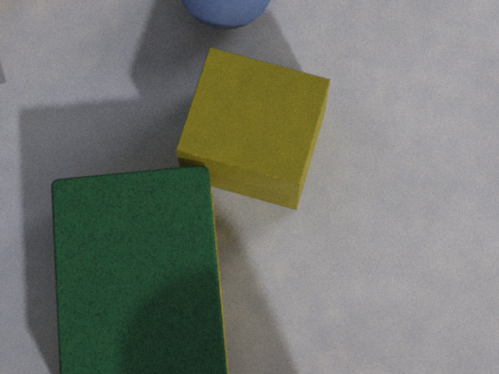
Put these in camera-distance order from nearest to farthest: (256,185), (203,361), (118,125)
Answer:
(203,361) < (256,185) < (118,125)

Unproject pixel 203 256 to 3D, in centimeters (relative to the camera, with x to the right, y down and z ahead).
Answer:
(-1.8, 2.7, 41.0)

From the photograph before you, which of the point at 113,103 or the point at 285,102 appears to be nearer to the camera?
the point at 285,102

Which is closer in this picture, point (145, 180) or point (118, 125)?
point (145, 180)

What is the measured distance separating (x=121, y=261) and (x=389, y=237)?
0.116 meters

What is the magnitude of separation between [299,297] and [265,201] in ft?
0.143

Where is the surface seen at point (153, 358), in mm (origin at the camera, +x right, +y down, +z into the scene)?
(-36, 64, 399)

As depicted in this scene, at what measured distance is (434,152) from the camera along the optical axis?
458 millimetres

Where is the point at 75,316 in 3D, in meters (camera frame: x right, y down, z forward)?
(-0.066, 0.049, 0.404)

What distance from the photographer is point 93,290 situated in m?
0.407

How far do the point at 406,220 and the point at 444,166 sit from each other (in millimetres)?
30

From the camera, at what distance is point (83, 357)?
399 mm

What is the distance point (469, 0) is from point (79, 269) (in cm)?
21.3

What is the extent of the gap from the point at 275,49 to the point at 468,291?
13.6 cm

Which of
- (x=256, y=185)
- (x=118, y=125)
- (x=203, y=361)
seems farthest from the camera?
(x=118, y=125)

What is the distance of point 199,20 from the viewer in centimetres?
45.8

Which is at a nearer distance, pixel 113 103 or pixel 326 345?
pixel 326 345

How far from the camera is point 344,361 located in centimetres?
43.4

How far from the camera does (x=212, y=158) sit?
41.7 cm

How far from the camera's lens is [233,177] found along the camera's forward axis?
431 mm

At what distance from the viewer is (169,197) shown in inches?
16.39

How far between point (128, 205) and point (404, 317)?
12.3 centimetres

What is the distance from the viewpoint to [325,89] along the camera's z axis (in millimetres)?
424
